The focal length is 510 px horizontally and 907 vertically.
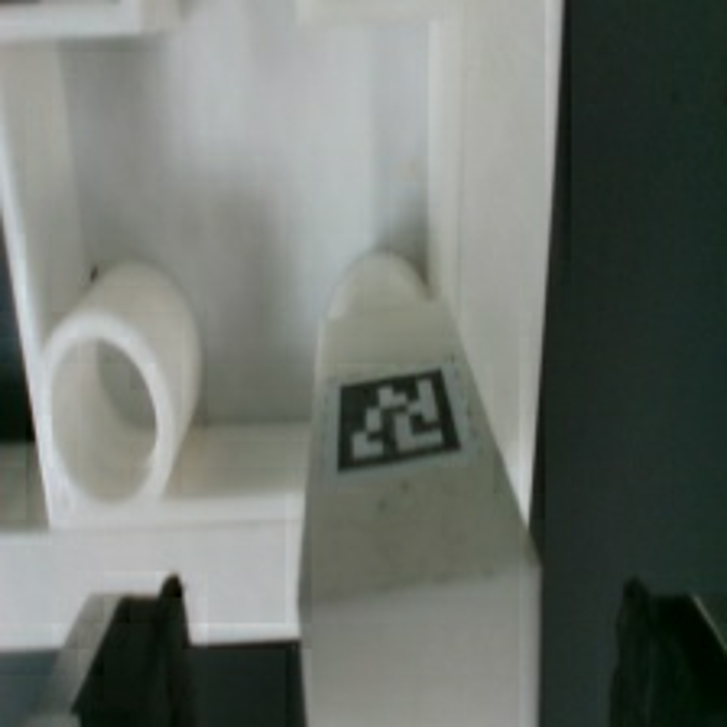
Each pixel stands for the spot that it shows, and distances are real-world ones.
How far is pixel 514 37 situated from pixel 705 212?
8.0cm

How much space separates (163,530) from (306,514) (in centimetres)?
6.7

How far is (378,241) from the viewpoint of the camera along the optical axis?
0.146 meters

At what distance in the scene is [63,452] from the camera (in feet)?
0.425

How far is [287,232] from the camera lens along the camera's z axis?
0.471 ft

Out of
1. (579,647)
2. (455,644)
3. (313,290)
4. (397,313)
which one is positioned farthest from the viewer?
(579,647)

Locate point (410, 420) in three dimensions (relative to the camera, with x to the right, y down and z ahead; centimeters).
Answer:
(0.8, 0.6, 9.4)

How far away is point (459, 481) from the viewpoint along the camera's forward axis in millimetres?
81

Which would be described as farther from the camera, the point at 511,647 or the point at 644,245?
the point at 644,245

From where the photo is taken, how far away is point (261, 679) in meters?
0.176

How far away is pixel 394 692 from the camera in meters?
0.071

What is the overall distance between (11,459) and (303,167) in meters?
0.098

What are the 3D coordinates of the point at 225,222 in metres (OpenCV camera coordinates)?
(-0.040, -0.021, 0.142)

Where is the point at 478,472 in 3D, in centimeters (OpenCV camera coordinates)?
(1.8, 1.0, 8.2)

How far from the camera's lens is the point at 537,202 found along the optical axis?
0.385ft

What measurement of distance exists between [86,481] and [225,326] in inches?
1.66

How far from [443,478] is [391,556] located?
0.045 feet

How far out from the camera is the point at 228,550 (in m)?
0.132

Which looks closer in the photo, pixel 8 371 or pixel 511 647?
pixel 511 647

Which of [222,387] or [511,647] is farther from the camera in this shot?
[222,387]

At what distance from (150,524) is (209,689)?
61 mm

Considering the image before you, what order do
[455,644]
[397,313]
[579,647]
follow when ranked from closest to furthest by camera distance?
[455,644] → [397,313] → [579,647]

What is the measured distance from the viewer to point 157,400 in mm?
126
